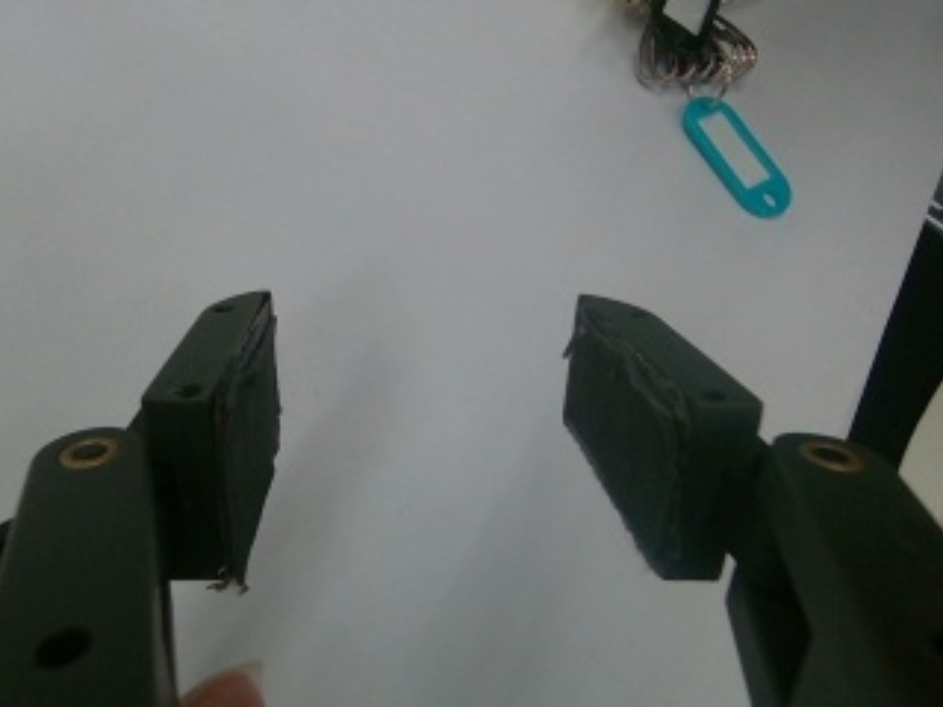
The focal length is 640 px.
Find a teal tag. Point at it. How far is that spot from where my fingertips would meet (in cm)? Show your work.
Where the fingertips would meet: at (411, 326), depth ≈ 10.8 cm
Teal tag: at (720, 134), depth ≈ 21.2 cm
Ahead = object depth - fingertip depth = 21.2 - 10.8 = 10.4 cm
Right of the fingertips ≈ 10.8 cm
Down from the fingertips ≈ -6.9 cm
Distance = sqrt(ahead^2 + right^2 + down^2) = sqrt(10.4^2 + 10.8^2 + (-6.9)^2) = 16.5 cm
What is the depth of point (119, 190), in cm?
16.6
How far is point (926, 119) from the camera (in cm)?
24.2
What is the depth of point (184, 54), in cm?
18.5
